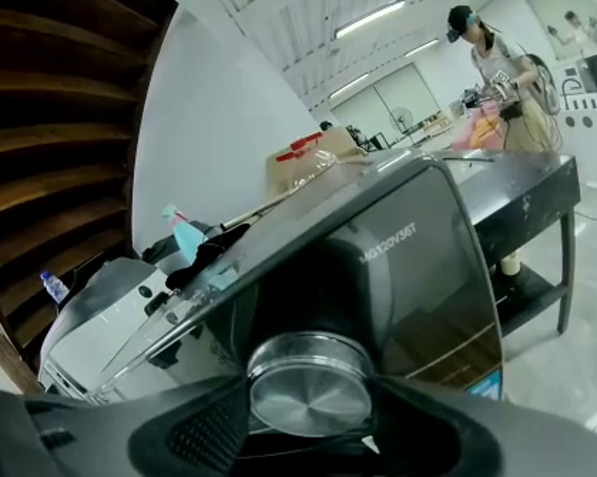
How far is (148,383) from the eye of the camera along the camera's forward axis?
11.6cm

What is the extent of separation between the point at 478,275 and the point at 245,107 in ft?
5.478

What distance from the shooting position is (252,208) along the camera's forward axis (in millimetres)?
1595

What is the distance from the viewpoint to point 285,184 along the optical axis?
1.329m

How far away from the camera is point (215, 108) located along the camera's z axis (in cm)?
137.4

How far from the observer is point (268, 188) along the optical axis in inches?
60.27

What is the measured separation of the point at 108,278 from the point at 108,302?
10.5cm

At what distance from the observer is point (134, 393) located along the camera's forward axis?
12.5cm

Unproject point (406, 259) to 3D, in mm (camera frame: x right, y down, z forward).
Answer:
(45, 8, 82)

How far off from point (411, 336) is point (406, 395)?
3.8 centimetres

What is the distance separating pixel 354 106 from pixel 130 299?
22.727 feet

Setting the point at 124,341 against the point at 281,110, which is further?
the point at 281,110

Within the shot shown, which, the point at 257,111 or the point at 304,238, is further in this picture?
the point at 257,111

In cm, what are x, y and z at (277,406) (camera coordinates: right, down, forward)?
(-1.1, 8.0, 8.4)

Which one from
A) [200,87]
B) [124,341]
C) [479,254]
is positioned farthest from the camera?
[200,87]

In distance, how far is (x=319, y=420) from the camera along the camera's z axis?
83 mm

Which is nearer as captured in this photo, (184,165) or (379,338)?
(379,338)

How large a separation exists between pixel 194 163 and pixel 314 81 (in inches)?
175.68

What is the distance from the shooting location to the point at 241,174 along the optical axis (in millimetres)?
1520

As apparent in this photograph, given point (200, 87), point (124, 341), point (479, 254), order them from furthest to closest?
point (200, 87)
point (124, 341)
point (479, 254)

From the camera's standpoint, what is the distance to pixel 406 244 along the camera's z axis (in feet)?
0.266

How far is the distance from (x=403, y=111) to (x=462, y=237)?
728.7cm

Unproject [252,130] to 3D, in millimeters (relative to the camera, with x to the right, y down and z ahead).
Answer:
(-318, -760, 1442)
